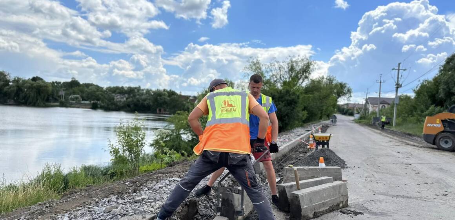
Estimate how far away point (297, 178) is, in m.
4.484
